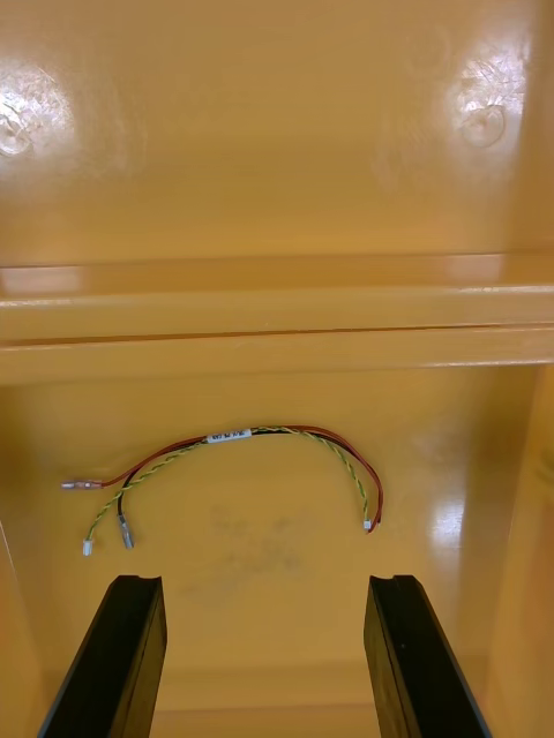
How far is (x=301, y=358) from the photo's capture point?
166mm

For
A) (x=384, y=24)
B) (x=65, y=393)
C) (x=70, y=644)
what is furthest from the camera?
(x=70, y=644)

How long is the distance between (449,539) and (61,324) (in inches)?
9.69

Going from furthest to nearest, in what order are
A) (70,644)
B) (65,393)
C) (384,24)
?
(70,644), (65,393), (384,24)

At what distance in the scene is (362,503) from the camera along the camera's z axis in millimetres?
264

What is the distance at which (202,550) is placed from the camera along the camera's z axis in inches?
10.66

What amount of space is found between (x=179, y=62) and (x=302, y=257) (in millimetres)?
97

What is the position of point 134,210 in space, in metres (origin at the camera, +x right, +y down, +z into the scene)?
(-0.061, -0.073, 0.208)

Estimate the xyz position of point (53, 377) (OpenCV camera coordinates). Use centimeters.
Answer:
(-7.8, 0.3, 16.7)

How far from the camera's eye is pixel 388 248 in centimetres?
21.7

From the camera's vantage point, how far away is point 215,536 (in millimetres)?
268

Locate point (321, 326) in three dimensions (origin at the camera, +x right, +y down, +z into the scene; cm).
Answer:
(1.9, -1.5, 16.3)

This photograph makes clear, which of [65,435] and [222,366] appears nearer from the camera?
[222,366]

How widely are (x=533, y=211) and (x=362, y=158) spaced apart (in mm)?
86

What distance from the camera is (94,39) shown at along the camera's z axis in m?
0.187

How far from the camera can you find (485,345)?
0.167 metres

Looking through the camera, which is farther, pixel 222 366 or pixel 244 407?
pixel 244 407

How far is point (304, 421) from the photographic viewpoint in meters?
0.246

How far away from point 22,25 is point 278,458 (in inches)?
8.99

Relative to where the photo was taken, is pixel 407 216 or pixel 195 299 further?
pixel 407 216

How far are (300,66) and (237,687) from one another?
369 millimetres

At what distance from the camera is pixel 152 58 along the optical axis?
7.45 inches

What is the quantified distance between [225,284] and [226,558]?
0.585 ft
